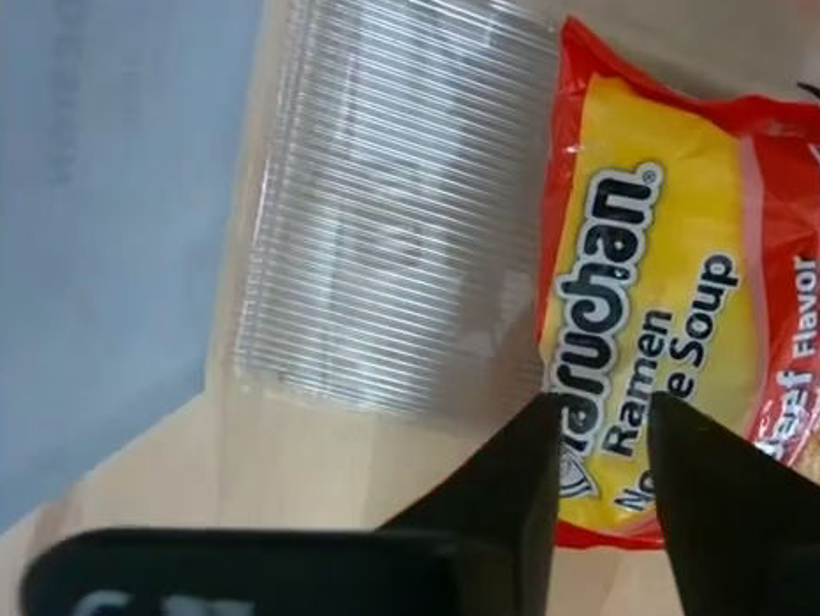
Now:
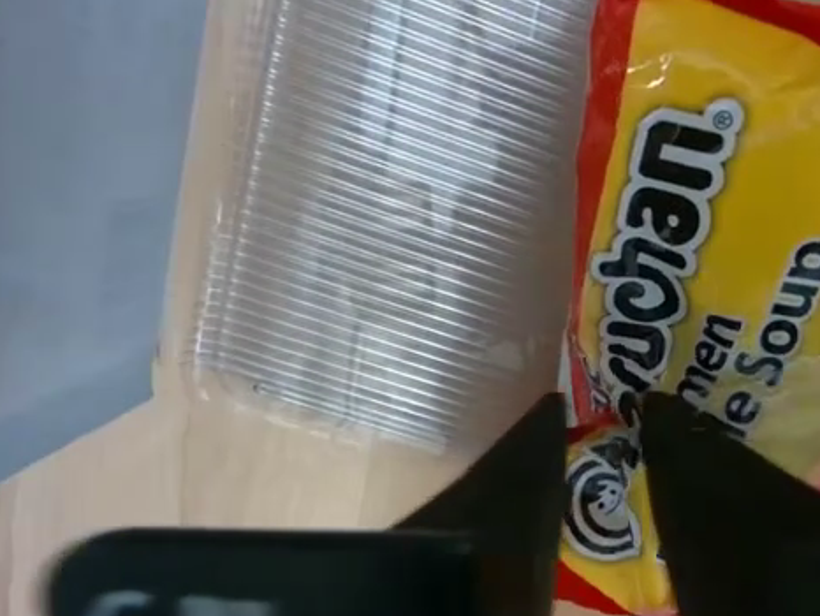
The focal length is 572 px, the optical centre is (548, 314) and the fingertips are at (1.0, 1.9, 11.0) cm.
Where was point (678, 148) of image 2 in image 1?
[619, 197]
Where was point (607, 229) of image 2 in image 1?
[569, 257]
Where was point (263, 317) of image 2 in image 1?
[288, 323]
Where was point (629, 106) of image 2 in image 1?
[581, 169]
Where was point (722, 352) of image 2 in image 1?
[659, 339]
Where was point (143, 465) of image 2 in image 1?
[192, 446]
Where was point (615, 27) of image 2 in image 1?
[569, 114]
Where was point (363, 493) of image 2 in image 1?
[370, 459]
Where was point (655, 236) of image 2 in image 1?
[605, 258]
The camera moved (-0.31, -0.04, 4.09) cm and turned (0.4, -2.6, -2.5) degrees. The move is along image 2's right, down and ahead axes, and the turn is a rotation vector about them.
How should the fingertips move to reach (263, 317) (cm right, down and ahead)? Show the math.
Same point in image 1: (288, 323)
Lens distortion: small
Without the rotation = (288, 323) rotated by (-0.4, 2.6, 2.5) degrees = (318, 316)
Disparity in x = 318 - 263 = 55 px
Pixels from centre = 318 - 548 = -230 px
Depth = (focal length * move right - pixels from centre * move ahead) / disparity = (572 * (-0.31) - (-230) * 4.09) / 55 = (-177.32 - (-940.7)) / 55 = 763.38 / 55 = 13.9 cm
Right of the camera = (x - centre x) * depth / focal length = (263 - 548) * 13.9 / 572 = -6.9 cm
Down from the camera = (y - centre y) * depth / focal length = (317 - 314) * 13.9 / 572 = 0.1 cm
From the fingertips = (right, down, depth) - fingertips = (-6.9, 0.1, 13.9) - (1.0, 1.9, 11.0) = (-7.9, -1.8, 2.9) cm
Would the fingertips close on that exact spot? no
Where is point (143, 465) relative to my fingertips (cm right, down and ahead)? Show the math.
Same point in image 1: (192, 446)
Lens distortion: small
Without the rotation = (192, 446) rotated by (-0.4, 2.6, 2.5) degrees = (221, 432)
Disparity in x = 221 - 143 = 78 px
Pixels from centre = 221 - 548 = -327 px
Depth = (focal length * move right - pixels from centre * move ahead) / disparity = (572 * (-0.31) - (-327) * 4.09) / 78 = (-177.32 - (-1337.43)) / 78 = 1160.11 / 78 = 14.9 cm
Right of the camera ~ -10.7 cm
Down from the camera ~ 4.0 cm
From the fingertips = (right, down, depth) - fingertips = (-10.7, 4.0, 14.9) - (1.0, 1.9, 11.0) = (-11.7, 2.1, 3.9) cm
Would the fingertips close on that exact spot? no
